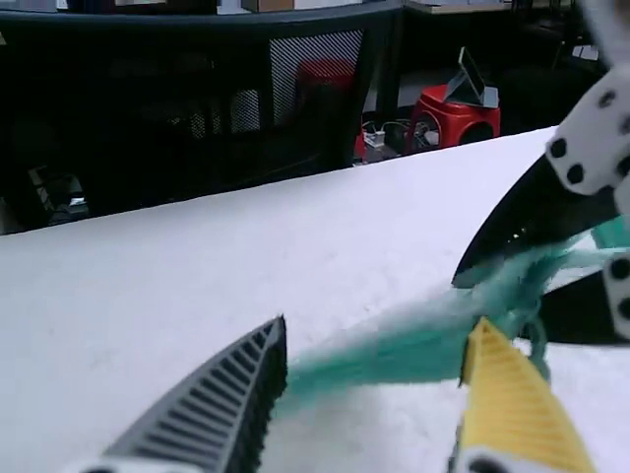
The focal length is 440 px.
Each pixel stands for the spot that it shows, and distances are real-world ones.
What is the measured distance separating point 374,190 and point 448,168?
0.348 feet

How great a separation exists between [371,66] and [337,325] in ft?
1.463

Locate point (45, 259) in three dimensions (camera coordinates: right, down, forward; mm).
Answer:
(-260, 20, 433)

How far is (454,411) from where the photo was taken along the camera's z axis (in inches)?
11.85

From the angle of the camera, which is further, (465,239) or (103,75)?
(103,75)

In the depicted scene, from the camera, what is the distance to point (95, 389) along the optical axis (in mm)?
321

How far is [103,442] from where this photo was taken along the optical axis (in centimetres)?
28.9

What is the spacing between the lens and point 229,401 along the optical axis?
0.094 metres

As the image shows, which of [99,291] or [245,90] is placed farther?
[245,90]

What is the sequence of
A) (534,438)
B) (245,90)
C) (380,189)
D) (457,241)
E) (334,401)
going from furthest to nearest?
(245,90) > (380,189) > (457,241) > (334,401) > (534,438)

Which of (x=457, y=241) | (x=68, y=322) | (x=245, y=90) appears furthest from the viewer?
(x=245, y=90)

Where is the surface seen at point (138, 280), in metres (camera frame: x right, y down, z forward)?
(-0.161, 0.038, 0.407)

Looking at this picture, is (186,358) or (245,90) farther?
(245,90)

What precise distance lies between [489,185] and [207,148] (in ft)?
1.278

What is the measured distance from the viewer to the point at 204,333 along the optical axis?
0.357m

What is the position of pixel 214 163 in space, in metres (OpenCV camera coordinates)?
(-0.151, -0.113, 0.667)

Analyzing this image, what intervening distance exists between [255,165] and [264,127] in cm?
6.1

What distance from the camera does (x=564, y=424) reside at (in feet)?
0.303

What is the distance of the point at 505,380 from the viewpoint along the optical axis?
0.349ft

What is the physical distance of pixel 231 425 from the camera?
88mm

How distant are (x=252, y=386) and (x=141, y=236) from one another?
397 mm

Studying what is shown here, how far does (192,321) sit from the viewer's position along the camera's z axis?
368 millimetres

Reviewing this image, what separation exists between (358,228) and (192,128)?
0.304 meters
